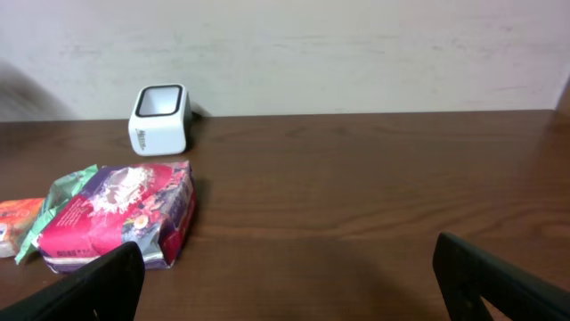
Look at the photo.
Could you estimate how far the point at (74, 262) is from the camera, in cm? 26.7
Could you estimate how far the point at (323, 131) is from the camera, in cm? 53.5
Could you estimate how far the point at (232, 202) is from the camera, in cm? 37.2
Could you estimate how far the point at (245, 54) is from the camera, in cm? 54.7
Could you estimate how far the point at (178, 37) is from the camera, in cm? 53.5
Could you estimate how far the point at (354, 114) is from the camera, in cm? 59.9
